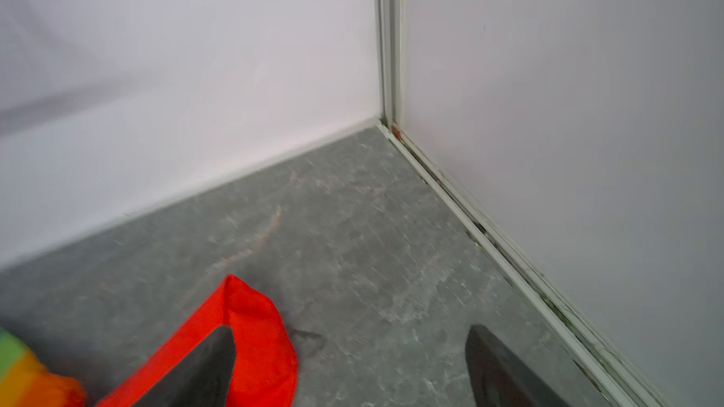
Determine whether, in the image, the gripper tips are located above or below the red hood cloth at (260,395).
Above
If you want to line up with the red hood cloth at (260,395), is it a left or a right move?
Left
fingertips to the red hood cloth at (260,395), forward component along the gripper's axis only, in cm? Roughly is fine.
9 centimeters
